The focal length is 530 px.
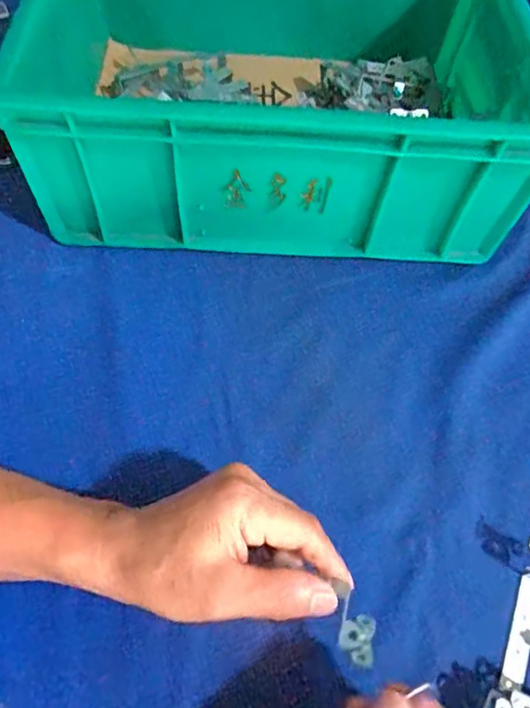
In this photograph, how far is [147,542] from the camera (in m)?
0.29

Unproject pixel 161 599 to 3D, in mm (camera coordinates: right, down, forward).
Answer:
(-53, 125, 279)

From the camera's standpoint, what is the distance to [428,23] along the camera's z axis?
0.55 meters

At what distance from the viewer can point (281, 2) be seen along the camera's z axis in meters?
0.54

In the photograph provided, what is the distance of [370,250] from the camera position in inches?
18.27

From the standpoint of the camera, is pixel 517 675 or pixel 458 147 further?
pixel 458 147

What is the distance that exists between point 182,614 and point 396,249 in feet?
1.08

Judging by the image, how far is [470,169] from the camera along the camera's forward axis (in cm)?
38.1

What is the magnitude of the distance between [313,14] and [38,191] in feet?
1.20

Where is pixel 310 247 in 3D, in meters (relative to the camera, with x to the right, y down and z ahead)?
(0.040, -0.094, 0.462)

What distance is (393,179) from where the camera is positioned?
1.291ft

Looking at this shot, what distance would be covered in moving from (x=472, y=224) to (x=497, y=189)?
38 millimetres

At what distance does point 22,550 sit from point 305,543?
6.03 inches

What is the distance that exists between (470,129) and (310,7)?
0.31 meters

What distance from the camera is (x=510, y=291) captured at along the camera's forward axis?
461 mm

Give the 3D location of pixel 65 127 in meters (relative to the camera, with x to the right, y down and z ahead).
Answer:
(-0.129, -0.147, 0.338)

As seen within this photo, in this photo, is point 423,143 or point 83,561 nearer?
point 83,561

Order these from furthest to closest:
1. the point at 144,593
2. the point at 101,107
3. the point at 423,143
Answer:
the point at 423,143 → the point at 101,107 → the point at 144,593

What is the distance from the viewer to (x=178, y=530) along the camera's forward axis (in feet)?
0.93

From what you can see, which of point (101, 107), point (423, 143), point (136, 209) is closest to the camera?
point (101, 107)

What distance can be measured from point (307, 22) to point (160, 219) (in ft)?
1.02

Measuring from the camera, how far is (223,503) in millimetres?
278

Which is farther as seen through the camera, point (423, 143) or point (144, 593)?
point (423, 143)
